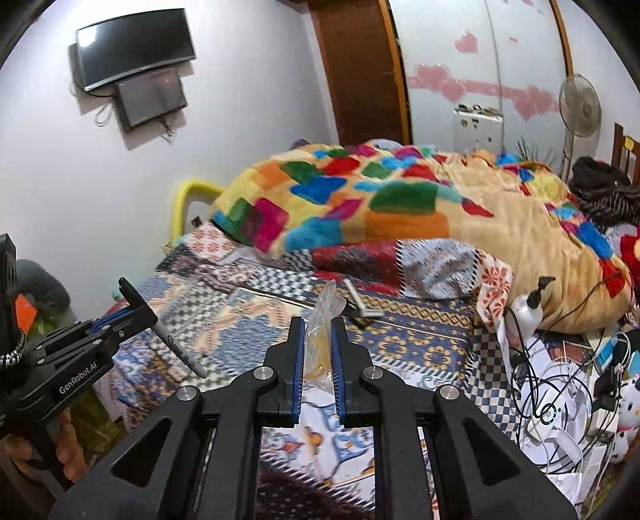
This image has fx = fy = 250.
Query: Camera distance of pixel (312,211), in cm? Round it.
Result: 69
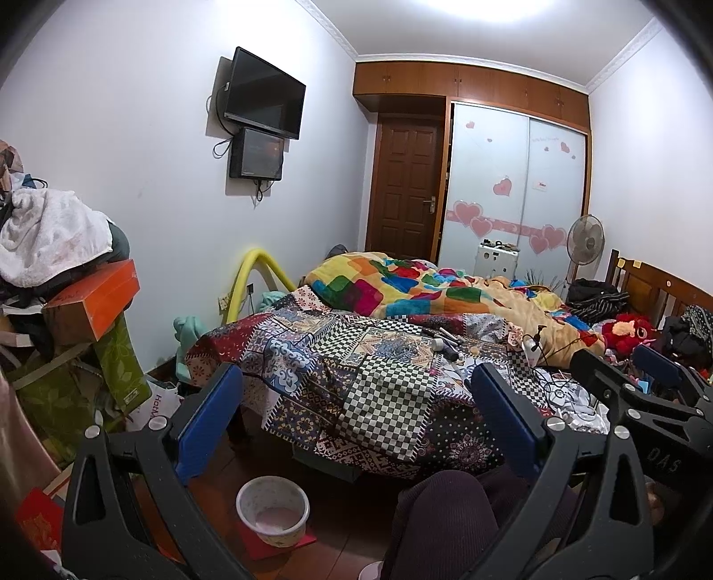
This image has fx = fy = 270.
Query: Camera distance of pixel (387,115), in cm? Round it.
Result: 294
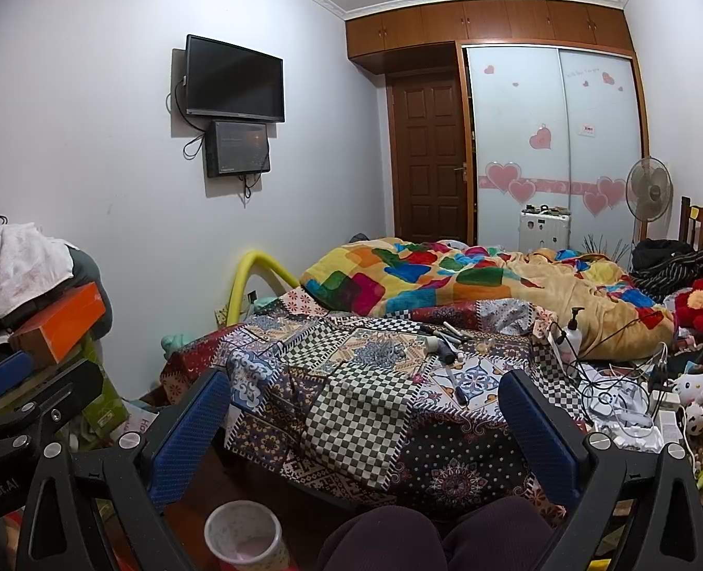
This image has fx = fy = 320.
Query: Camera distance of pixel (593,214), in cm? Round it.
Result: 193
